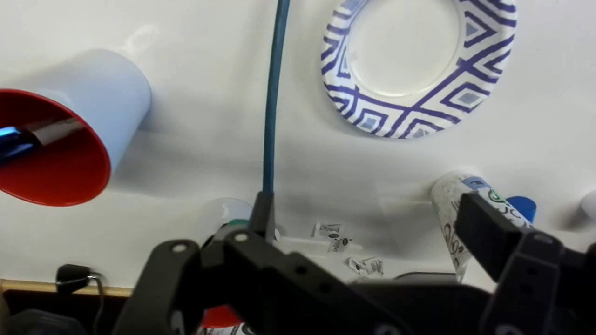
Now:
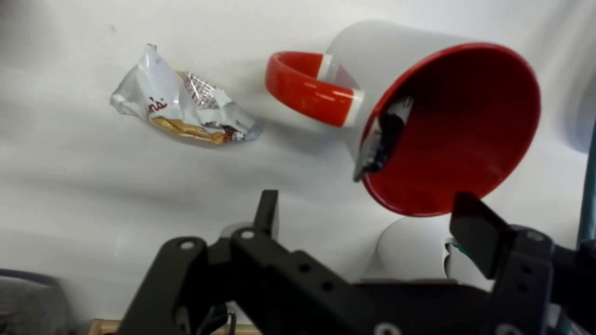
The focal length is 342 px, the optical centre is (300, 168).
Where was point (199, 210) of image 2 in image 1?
hidden
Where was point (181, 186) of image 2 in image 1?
hidden
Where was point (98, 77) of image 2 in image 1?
out of view
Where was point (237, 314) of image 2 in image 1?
[102, 279]
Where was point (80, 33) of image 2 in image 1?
out of view
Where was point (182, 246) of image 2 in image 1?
on the gripper
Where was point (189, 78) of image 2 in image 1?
out of view
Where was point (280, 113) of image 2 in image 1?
hidden
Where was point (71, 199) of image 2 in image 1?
out of view
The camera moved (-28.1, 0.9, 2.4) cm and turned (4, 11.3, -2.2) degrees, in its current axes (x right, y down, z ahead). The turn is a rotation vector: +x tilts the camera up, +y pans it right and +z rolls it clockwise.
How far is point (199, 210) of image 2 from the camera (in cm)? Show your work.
Match in image 1: hidden, so can't triangulate
Depth: about 28.8 cm
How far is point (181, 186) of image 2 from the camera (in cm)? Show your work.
Match in image 1: hidden, so can't triangulate
Depth: about 27.3 cm
